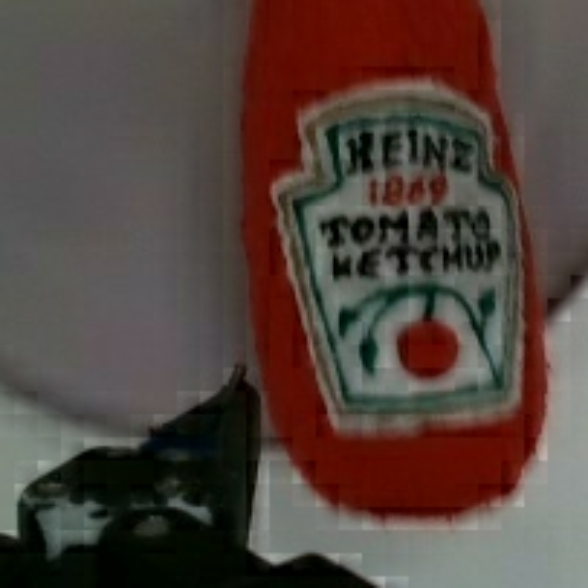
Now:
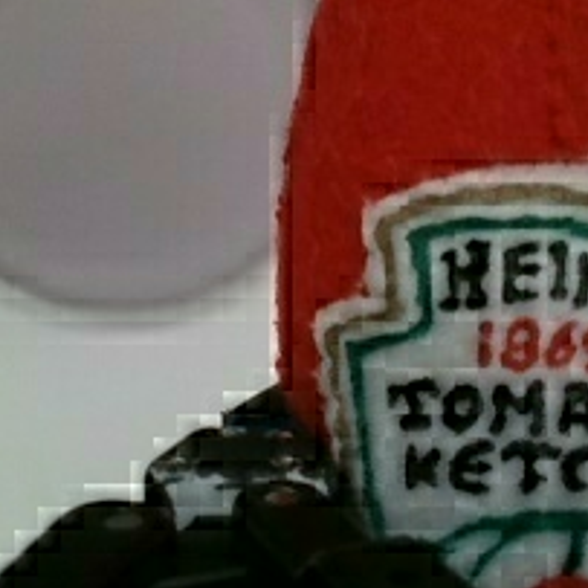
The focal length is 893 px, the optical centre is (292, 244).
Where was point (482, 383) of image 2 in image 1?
moved
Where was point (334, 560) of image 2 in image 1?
on the gripper
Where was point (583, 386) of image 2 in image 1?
moved
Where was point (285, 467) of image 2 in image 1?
on the gripper
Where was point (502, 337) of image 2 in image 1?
moved
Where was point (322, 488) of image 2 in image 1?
on the gripper
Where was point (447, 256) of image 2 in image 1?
moved
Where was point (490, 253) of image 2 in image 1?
moved
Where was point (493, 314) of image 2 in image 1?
moved
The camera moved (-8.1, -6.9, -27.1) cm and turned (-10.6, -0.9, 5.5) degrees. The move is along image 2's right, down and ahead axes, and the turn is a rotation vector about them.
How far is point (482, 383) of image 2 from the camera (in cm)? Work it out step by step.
Same point in image 1: it moved, so can't triangulate
Estimated depth ≈ 12.6 cm
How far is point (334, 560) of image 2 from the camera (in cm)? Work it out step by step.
Same point in image 1: it moves with the camera, so can't triangulate
Estimated depth ≈ 8.7 cm
